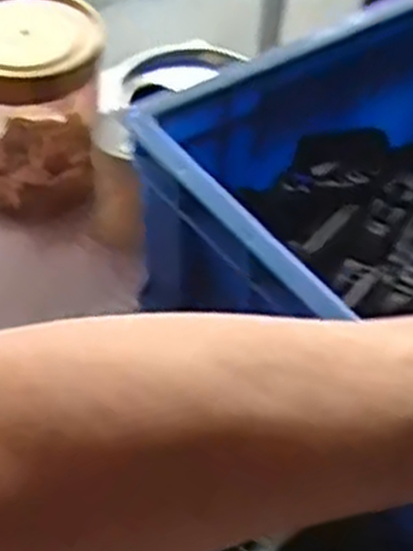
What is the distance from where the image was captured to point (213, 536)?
0.232 meters

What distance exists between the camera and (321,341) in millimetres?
244

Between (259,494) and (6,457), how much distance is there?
0.231ft

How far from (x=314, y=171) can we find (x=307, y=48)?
0.059 metres

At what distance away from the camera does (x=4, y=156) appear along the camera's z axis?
55.8cm

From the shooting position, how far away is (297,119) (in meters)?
0.479

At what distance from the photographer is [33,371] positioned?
21.3 centimetres

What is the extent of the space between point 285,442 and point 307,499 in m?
0.020

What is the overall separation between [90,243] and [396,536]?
250 mm

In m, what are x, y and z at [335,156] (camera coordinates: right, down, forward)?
(0.064, -0.059, 0.469)

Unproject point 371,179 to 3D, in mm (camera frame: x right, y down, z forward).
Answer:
(82, -47, 470)

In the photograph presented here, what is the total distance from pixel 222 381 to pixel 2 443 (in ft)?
0.196

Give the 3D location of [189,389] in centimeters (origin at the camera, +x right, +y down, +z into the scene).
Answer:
(-0.4, 2.9, 22.2)

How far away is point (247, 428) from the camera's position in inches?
8.85

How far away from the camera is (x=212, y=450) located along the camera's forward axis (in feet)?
0.731

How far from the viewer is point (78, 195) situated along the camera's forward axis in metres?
0.537

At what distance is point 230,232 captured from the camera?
37.3 centimetres

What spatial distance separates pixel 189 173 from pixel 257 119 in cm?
8.3
